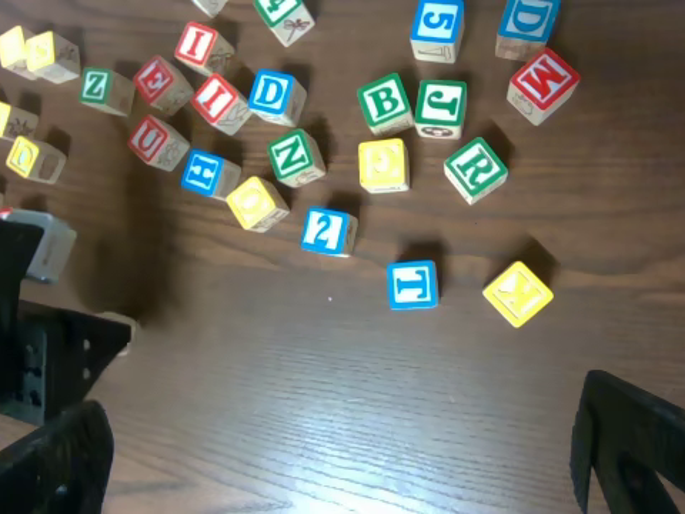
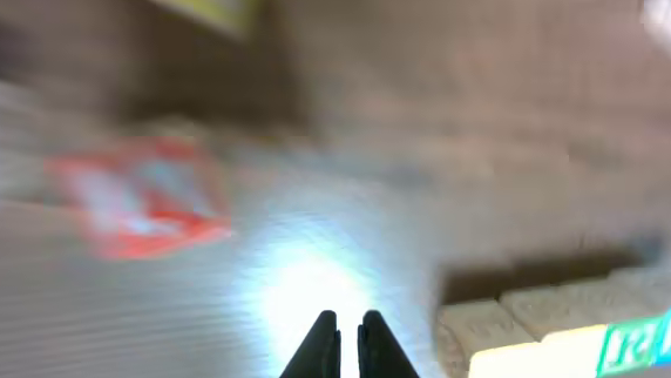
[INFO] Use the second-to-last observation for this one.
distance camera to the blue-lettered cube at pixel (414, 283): 12 in
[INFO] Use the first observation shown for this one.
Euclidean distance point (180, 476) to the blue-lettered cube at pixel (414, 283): 10 in
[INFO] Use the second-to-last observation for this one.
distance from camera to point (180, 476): 15 in
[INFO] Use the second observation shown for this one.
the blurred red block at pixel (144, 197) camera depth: 4 in
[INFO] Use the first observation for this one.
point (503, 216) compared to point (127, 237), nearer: Point (503, 216)
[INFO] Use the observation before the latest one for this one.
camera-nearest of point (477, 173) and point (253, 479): Point (477, 173)
